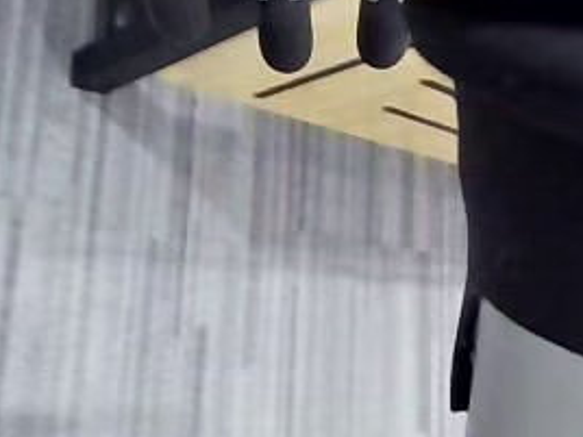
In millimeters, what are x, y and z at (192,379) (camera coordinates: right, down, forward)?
(-104, 175, 781)

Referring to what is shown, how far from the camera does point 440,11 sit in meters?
0.064

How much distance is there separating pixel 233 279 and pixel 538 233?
75.8 cm

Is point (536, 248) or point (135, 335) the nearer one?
point (536, 248)

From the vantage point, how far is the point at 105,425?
0.721m

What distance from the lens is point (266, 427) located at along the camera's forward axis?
2.748 feet

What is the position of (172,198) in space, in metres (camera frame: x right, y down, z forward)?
(-0.129, -0.023, 0.771)

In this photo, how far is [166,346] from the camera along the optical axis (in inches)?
30.03

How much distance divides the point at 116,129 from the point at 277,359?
0.337 m

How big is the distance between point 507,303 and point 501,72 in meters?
0.029

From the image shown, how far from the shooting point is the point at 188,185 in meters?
0.782

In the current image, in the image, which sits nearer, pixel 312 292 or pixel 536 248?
pixel 536 248

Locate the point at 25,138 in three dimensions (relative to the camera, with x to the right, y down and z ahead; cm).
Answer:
(-24.9, -7.9, 67.8)

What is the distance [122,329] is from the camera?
2.406 feet

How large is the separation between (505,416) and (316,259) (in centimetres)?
81.0

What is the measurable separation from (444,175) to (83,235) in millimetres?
573

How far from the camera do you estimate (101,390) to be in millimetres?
719

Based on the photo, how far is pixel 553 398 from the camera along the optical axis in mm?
74

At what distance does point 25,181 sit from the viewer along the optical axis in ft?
2.222

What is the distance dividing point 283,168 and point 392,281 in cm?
24.9
